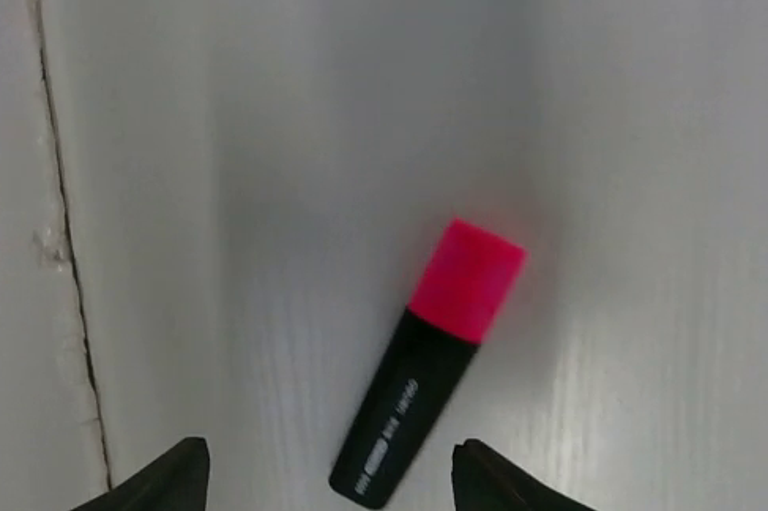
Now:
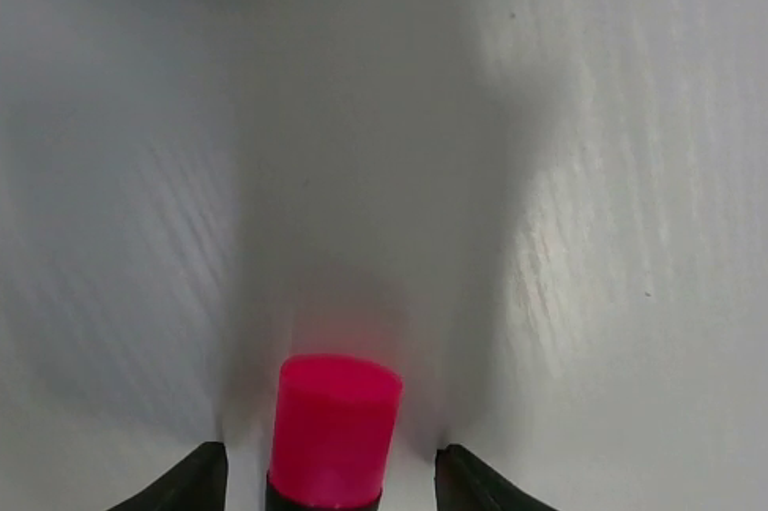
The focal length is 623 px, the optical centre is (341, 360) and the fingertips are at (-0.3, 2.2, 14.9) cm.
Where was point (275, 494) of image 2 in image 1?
[409, 317]
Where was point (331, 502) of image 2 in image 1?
[452, 328]
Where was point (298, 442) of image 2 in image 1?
[447, 275]
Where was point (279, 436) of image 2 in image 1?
[430, 271]
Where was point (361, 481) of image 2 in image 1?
[477, 321]
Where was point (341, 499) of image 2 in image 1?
[459, 328]
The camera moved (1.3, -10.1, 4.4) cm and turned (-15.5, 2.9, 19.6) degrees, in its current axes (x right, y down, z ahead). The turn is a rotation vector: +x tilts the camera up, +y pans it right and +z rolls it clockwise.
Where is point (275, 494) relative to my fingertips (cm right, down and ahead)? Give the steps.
Same point in image 1: (409, 317)
Lens distortion: small
Corrected for the turn = (409, 317) rotated by (15.5, -2.9, -19.6) degrees = (332, 127)
Shift in y = 127 − 494 = -367 px
Pixels from centre = 127 − 360 = -233 px
Depth = (focal length × move down − pixels from centre × move ahead) ÷ shift = (623 × (-10.1) − (-233) × 4.4) ÷ (-367) = (-6292.3 − (-1025.2)) ÷ (-367) = -5267.1 ÷ (-367) = 14.4 cm
Right of the camera = (x − centre x) × depth ÷ focal length = (275 − 341) × 14.4 ÷ 623 = -1.5 cm
Down from the camera = (y − centre y) × depth ÷ focal length = (494 − 360) × 14.4 ÷ 623 = 3.1 cm
Offset = (right, down, depth) − fingertips = (-1.5, 3.1, 14.4) − (-0.3, 2.2, 14.9) = (-1.2, 0.9, -0.5) cm
Between the fingers? yes
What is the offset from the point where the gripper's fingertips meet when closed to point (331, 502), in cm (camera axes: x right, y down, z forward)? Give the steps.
Same point in image 1: (452, 328)
Lens distortion: small
Corrected for the turn = (452, 328) rotated by (15.5, -2.9, -19.6) degrees = (378, 124)
Shift in y = 124 − 502 = -378 px
Pixels from centre = 124 − 360 = -236 px
Depth = (focal length × move down − pixels from centre × move ahead) ÷ shift = (623 × (-10.1) − (-236) × 4.4) ÷ (-378) = (-6292.3 − (-1038.4)) ÷ (-378) = -5253.9 ÷ (-378) = 13.9 cm
Right of the camera = (x − centre x) × depth ÷ focal length = (331 − 341) × 13.9 ÷ 623 = -0.2 cm
Down from the camera = (y − centre y) × depth ÷ focal length = (502 − 360) × 13.9 ÷ 623 = 3.2 cm
Offset = (right, down, depth) − fingertips = (-0.2, 3.2, 13.9) − (-0.3, 2.2, 14.9) = (0.1, 1.0, -1.0) cm
Between the fingers? yes
